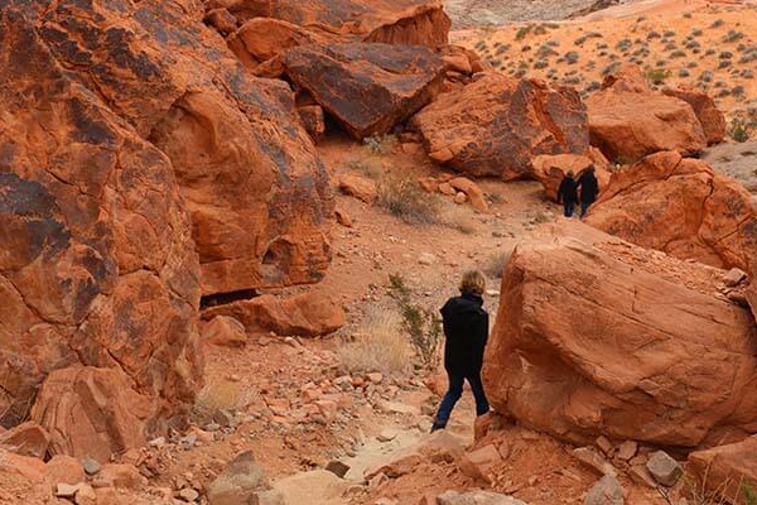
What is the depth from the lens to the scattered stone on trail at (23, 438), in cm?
604.7
